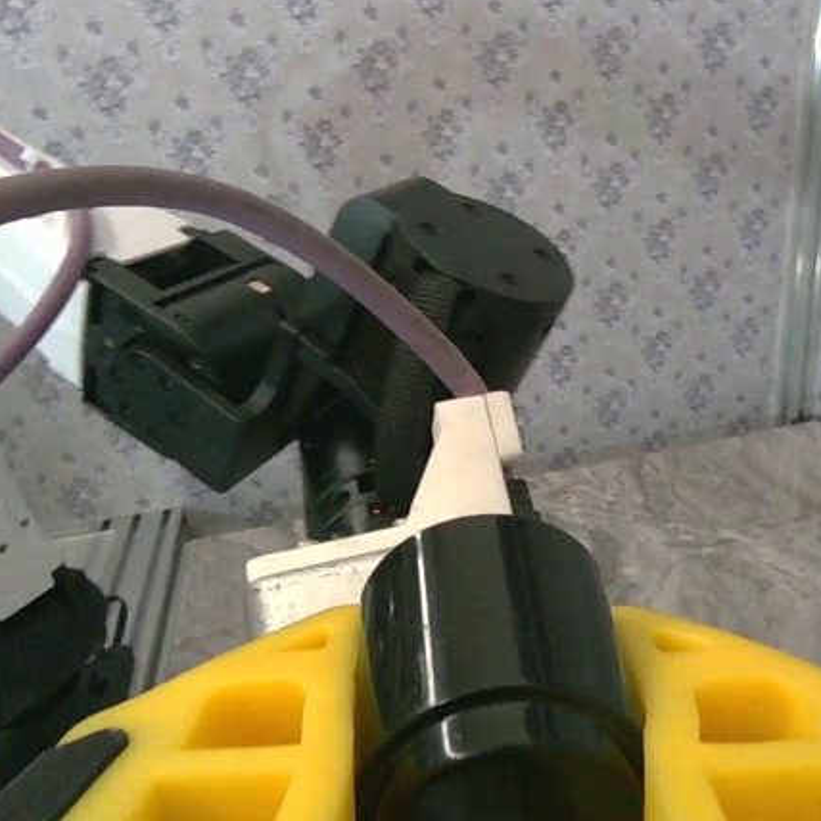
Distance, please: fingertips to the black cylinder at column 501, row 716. 3.1 centimetres
